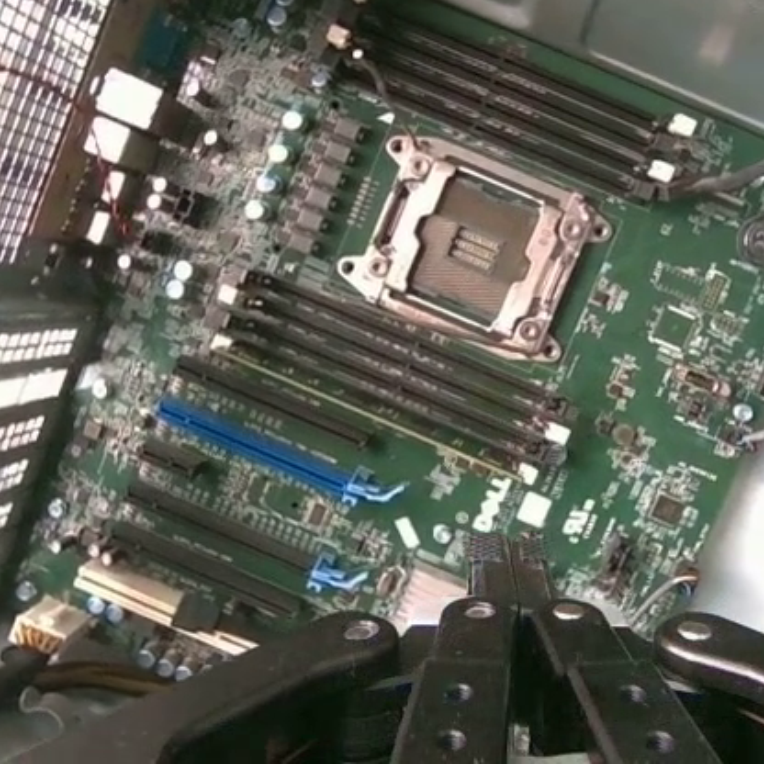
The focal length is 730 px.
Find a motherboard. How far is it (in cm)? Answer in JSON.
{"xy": [423, 313], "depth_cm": 31.4}
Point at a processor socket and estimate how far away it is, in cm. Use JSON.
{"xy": [472, 254], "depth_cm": 31.1}
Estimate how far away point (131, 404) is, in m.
0.323
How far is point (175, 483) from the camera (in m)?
0.323
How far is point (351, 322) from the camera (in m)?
0.316
